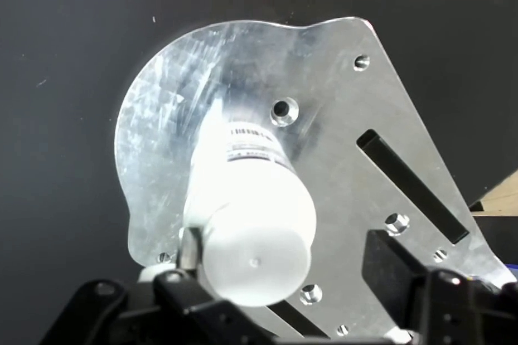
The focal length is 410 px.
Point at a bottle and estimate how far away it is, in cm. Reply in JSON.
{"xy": [249, 205], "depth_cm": 14.7}
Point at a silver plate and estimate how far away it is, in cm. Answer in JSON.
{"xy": [251, 63], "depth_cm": 21.5}
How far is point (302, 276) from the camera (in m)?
0.148
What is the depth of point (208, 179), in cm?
16.5
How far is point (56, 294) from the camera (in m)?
0.294
